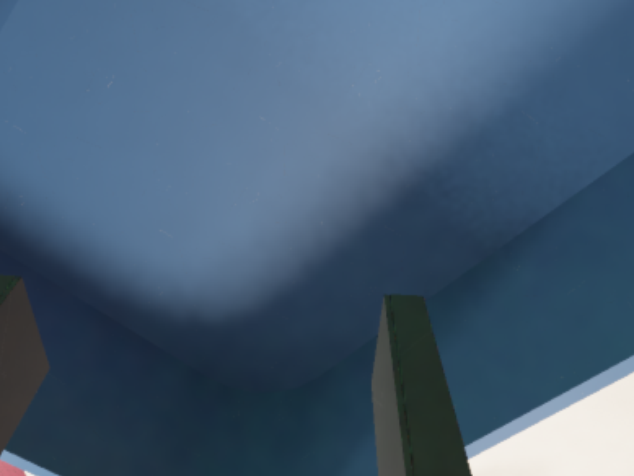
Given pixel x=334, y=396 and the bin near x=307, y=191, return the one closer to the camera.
The bin near x=307, y=191.
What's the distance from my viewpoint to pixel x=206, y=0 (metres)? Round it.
~0.15 m.
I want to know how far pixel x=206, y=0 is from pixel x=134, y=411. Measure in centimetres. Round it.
~13 cm.
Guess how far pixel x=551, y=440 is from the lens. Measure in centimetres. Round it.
~25 cm.
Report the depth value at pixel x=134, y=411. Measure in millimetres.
~191 mm.
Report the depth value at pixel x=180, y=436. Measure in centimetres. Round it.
~20 cm.
